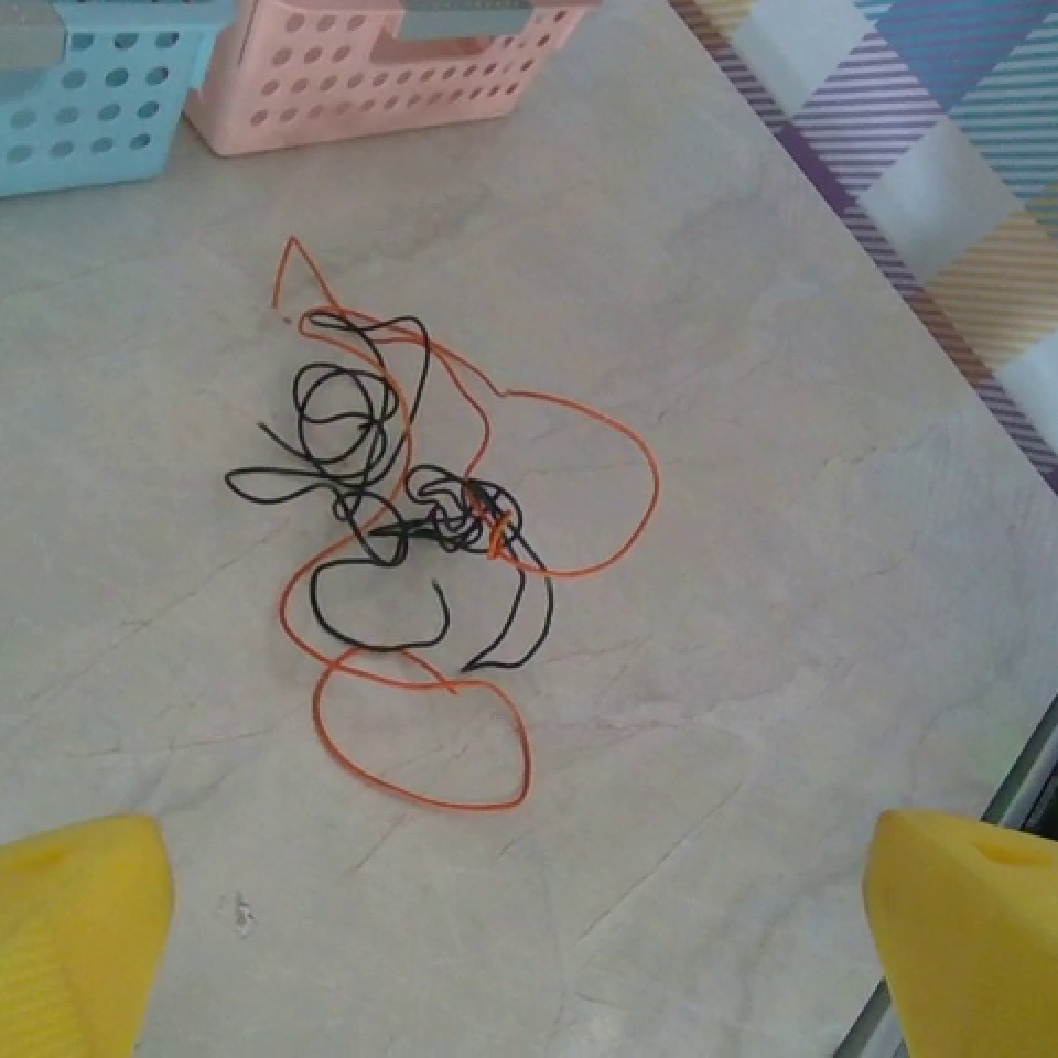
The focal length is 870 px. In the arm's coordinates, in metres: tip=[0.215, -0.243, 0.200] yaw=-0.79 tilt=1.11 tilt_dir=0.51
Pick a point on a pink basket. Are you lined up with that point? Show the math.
Pink basket: at (309, 71)
Spot straight below the gripper: (185, 999)
Offset right in the picture ≈ -0.028 m (measured parallel to the ground, though from here the point appears right of the landing spot)
Offset up in the picture ≈ 0.323 m
Picture right, in the arm's axes = (cos(yaw), sin(yaw)) = (cos(-0.79), sin(-0.79)) = (0.704, -0.710)
Picture up, in the arm's axes = (-sin(yaw), cos(yaw)) = (0.710, 0.704)
Move = offset right × picture right + offset up × picture up = -0.028 × (0.704, -0.710) + 0.323 × (0.710, 0.704) = (0.210, 0.247) m
New position = tip + move = (0.215, -0.243) + (0.210, 0.247) = (0.425, 0.004) m
Length of the move = √(0.210² + 0.247²) = 0.324 m
Lined up (within 0.02 m)? 0.324 ≥ 0.02, so no
